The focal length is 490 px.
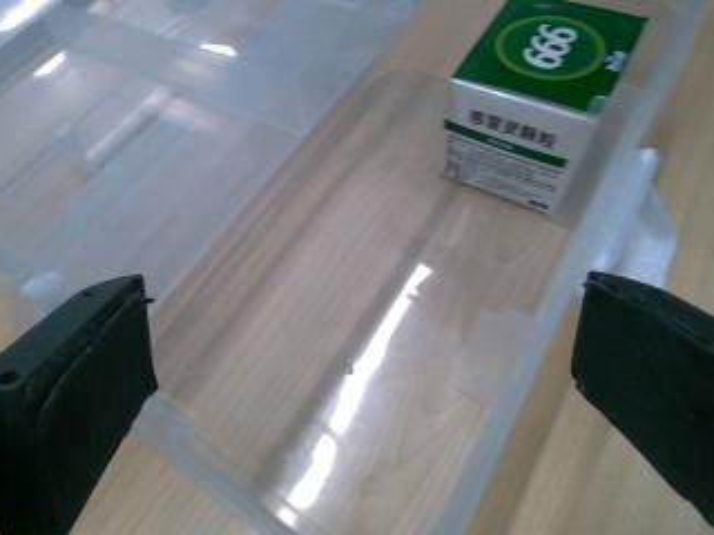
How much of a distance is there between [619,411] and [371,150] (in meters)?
0.279

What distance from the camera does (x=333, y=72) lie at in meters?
0.397

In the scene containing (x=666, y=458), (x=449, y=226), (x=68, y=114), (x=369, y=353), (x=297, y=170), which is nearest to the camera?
(x=666, y=458)

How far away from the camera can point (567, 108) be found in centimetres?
24.3

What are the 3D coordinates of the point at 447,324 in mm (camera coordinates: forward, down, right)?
(273, 31, 49)

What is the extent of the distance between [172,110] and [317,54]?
131 mm

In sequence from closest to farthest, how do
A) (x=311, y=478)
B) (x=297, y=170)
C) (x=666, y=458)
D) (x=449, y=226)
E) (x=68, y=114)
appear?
(x=666, y=458) → (x=311, y=478) → (x=449, y=226) → (x=297, y=170) → (x=68, y=114)

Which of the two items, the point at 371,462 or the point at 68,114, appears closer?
the point at 371,462

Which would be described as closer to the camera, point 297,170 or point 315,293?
point 315,293

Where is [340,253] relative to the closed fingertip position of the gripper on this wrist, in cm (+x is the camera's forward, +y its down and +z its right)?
(18.8, -1.7, -1.0)

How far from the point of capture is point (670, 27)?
38.1 centimetres

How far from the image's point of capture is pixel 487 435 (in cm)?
24.3

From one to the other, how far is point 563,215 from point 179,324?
24.0cm

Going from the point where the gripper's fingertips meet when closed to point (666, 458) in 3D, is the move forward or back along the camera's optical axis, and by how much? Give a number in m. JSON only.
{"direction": "back", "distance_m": 0.032}

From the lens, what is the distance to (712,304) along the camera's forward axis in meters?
0.268

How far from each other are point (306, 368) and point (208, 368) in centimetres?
5.7

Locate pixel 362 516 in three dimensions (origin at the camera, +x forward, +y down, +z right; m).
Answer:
(0.229, 0.118, 0.002)

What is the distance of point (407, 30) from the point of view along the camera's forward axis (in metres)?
0.420

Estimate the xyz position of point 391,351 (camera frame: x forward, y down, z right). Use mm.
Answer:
(268, 46, 18)

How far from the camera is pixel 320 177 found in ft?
1.104

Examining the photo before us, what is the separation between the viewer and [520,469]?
9.15 inches

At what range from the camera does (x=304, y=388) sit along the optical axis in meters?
0.260

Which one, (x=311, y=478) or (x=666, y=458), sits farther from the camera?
(x=311, y=478)

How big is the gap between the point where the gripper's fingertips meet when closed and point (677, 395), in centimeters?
6.3

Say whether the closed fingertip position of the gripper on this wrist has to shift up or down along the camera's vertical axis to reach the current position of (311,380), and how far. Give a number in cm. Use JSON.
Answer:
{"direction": "down", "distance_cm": 5.4}

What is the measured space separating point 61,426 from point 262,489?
0.643 ft

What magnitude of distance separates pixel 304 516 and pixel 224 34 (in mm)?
395
